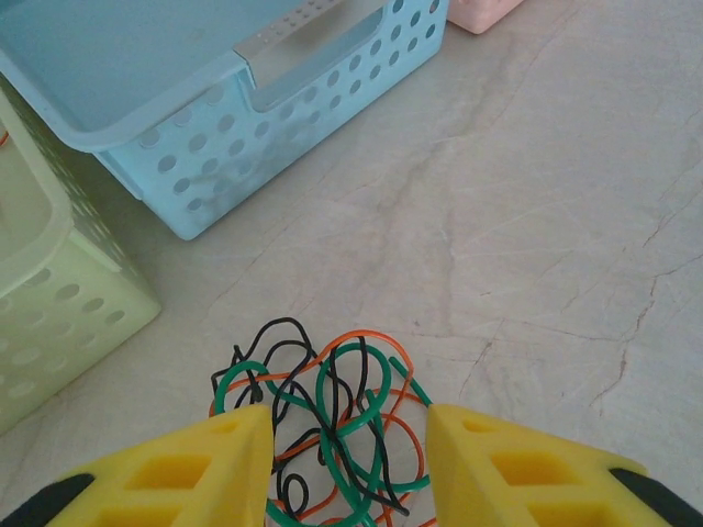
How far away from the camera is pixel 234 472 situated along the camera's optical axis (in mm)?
65

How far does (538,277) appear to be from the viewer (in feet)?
0.641

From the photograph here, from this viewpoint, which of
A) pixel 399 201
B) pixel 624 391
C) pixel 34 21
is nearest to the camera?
pixel 624 391

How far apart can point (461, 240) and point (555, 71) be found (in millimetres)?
128

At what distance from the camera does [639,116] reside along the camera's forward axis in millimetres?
230

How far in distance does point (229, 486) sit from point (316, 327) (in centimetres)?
13.2

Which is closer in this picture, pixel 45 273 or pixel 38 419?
pixel 45 273

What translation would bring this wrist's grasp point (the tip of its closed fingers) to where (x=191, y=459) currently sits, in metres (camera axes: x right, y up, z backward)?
(-0.026, 0.003, 0.023)

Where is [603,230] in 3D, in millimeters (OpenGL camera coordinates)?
(122, 17, -203)

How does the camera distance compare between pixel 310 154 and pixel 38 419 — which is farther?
pixel 310 154

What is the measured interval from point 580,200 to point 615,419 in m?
0.103

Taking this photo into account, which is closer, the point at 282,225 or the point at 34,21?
the point at 282,225

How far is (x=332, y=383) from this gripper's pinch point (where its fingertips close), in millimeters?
91

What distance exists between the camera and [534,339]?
18.3cm

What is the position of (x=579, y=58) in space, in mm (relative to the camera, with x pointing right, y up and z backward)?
(138, 122, -252)

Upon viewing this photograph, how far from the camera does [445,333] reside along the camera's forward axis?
188 millimetres

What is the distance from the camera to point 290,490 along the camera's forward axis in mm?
167

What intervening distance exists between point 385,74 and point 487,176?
79 millimetres

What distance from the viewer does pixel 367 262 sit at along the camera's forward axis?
206 mm

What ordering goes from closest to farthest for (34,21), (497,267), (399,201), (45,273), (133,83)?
(45,273) < (497,267) < (399,201) < (133,83) < (34,21)

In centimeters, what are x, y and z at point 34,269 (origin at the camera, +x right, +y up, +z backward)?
(-8.9, -0.1, -12.2)

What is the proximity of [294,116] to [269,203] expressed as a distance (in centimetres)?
4.7

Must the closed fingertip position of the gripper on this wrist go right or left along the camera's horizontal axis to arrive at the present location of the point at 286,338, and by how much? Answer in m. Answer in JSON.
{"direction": "left", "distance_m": 0.027}

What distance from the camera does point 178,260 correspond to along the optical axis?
8.50 inches

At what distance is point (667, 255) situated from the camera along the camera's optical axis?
0.638 feet

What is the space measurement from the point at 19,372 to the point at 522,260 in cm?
21.4

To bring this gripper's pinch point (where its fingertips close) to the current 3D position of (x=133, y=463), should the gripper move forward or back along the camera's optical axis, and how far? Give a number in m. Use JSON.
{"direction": "back", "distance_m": 0.026}
